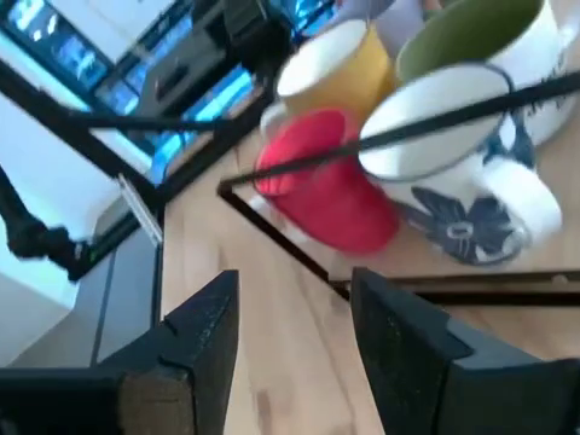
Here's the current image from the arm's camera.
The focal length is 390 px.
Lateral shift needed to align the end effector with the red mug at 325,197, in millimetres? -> About 33 mm right, I think.
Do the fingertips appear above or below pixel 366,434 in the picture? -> In the picture, the fingertips are above pixel 366,434.
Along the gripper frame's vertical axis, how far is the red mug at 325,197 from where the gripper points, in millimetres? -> Shift 22 mm down.
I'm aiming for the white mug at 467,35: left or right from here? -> That's right.
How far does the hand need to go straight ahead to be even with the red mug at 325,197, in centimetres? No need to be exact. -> 15 cm forward.
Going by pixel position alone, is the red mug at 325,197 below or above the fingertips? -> In the picture, the red mug at 325,197 is above the fingertips.
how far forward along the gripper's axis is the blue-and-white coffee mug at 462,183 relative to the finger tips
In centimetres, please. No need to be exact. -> Approx. 8 cm.
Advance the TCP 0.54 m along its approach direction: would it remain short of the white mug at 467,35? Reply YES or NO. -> NO
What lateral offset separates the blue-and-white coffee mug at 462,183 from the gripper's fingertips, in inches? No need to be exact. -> Should be 3 in right.
